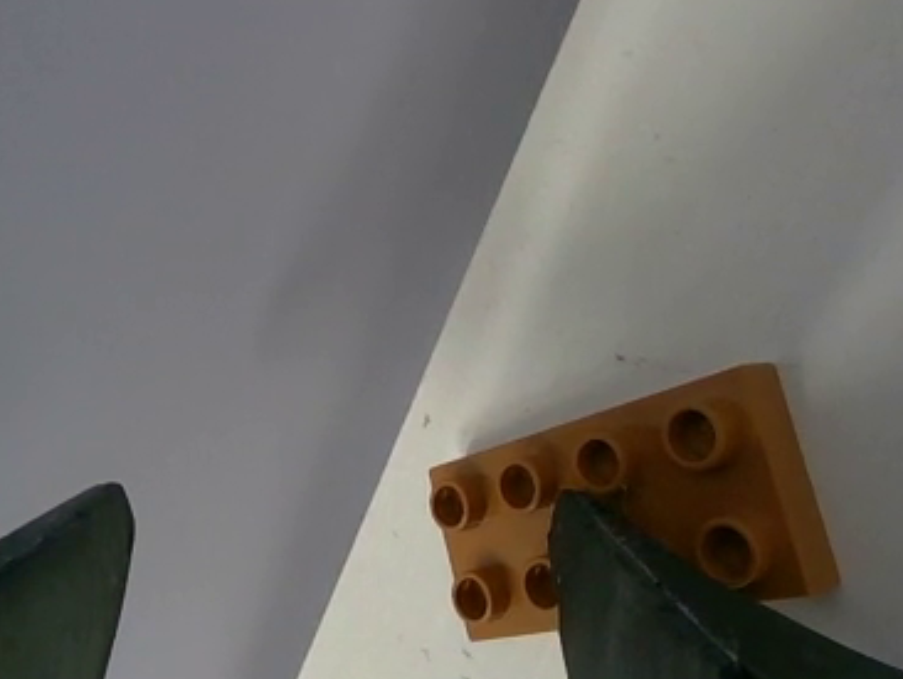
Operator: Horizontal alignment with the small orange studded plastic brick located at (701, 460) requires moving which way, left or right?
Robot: Right
